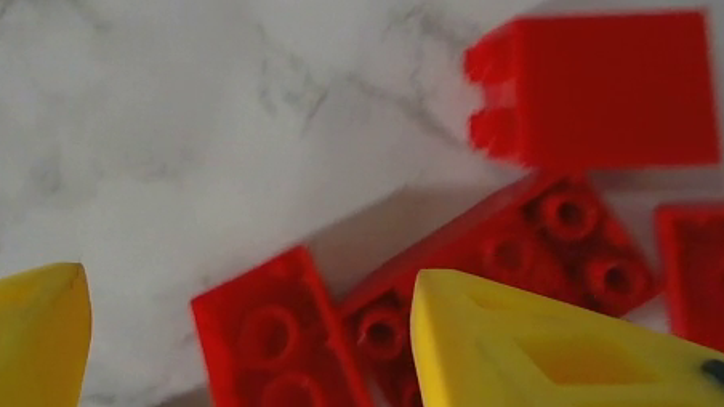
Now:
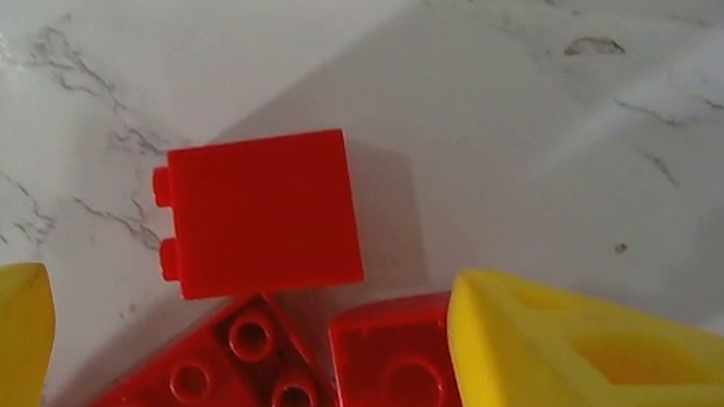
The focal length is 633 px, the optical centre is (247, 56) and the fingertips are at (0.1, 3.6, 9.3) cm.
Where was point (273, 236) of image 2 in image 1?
[623, 112]
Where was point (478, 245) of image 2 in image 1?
out of view
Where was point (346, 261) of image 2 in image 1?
[700, 146]
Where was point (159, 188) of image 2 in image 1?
[478, 62]
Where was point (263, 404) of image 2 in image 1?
[574, 281]
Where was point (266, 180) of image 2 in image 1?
[619, 55]
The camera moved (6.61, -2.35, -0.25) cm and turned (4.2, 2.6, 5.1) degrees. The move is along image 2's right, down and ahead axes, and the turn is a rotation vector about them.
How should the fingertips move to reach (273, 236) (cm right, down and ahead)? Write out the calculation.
In image 1: (623, 112)
Lens distortion: small
With the camera's turn undone = (623, 112) rotated by (-4.2, -2.6, -5.1) degrees = (593, 125)
Parallax in x = 593 − 273 = 320 px
Pixels from centre = 593 − 247 = 346 px
Depth = (focal length × move right − pixels from centre × move ahead) ÷ parallax = (633 × 6.61 − 346 × (-0.25)) ÷ 320 = (4184.13 − (-86.5)) ÷ 320 = 4270.63 ÷ 320 = 13.3 cm
Right of the camera = (x − centre x) × depth ÷ focal length = (273 − 247) × 13.3 ÷ 633 = 0.5 cm
Down from the camera = (y − centre y) × depth ÷ focal length = (236 − 56) × 13.3 ÷ 633 = 3.8 cm
From the fingertips = (right, down, depth) − fingertips = (0.5, 3.8, 13.3) − (0.1, 3.6, 9.3) = (0.4, 0.2, 4.0) cm
Between the fingers? no
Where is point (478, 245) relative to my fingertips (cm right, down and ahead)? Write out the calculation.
In image 1: out of view, so can't triangulate
Depth ≈ 15.6 cm
Right of the camera = (x − centre x) × depth ÷ focal length = (478 − 247) × 15.6 ÷ 633 = 5.7 cm
Down from the camera = (y − centre y) × depth ÷ focal length = (245 − 56) × 15.6 ÷ 633 = 4.7 cm
From the fingertips = (right, down, depth) − fingertips = (5.7, 4.7, 15.6) − (0.1, 3.6, 9.3) = (5.6, 1.1, 6.3) cm
Between the fingers? no
